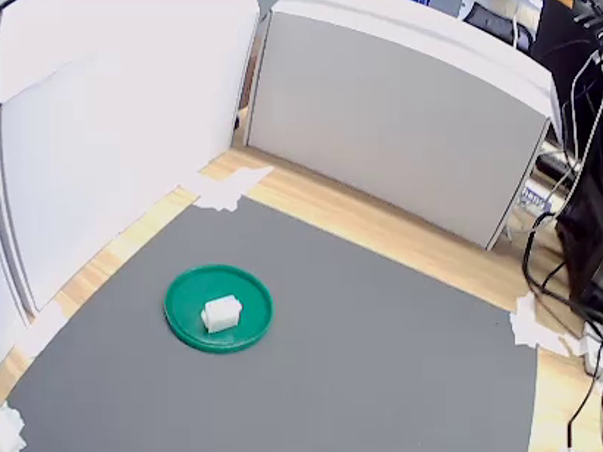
Between the spot at x=404, y=170 and the terminal at x=220, y=313, the one that comes first in depth is the terminal at x=220, y=313.
Between the spot at x=503, y=448 and the spot at x=231, y=242, the one that comes first in depth is the spot at x=503, y=448.
Between the spot at x=439, y=276 and the spot at x=324, y=301, the one that comes first in depth is the spot at x=324, y=301.
